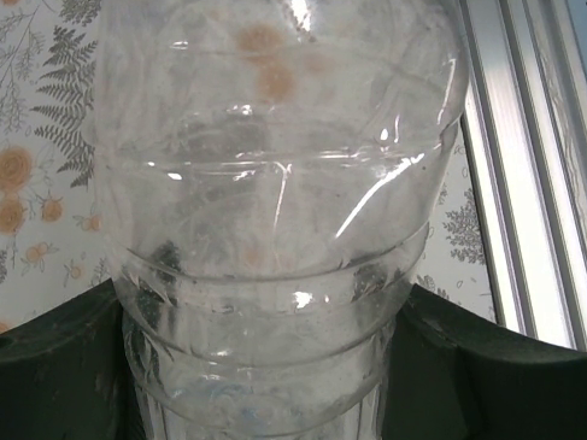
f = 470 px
Along the camera's viewing axis, the surface at (500, 239) is 342mm out.
Depth-wise, of the surface at (48, 229) and the surface at (135, 421), the nearer is the surface at (135, 421).
Measured point to point, the surface at (135, 421) and the surface at (48, 229) are 313mm apart.
